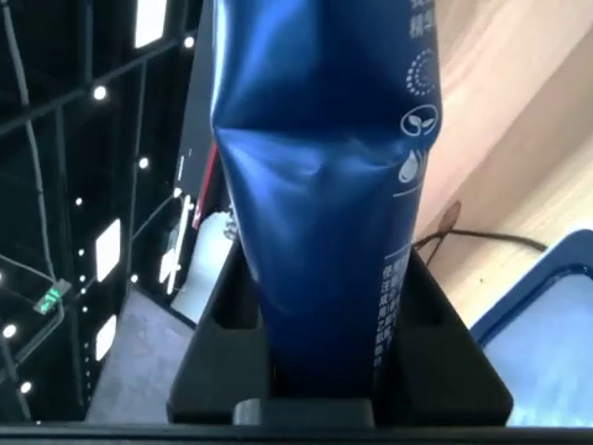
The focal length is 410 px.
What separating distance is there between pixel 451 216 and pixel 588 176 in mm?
201

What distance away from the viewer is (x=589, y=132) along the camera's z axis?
332mm

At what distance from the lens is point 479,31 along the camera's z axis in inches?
15.09

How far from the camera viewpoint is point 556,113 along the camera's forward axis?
1.323 ft

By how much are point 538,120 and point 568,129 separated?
49 mm

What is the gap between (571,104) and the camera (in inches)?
15.16

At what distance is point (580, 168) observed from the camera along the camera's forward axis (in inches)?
12.66

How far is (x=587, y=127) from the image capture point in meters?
0.339

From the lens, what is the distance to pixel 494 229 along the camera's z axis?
0.409m

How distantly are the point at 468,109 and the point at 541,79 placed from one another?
0.067 m

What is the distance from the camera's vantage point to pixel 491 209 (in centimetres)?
43.4

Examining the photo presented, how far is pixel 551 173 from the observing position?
358 mm

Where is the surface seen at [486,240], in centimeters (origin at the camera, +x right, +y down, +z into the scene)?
(18.9, 1.8, 41.3)

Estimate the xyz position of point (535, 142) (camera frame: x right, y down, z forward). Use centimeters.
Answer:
(24.0, -8.0, 41.6)

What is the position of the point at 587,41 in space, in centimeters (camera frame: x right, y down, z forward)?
(25.6, -16.0, 36.5)
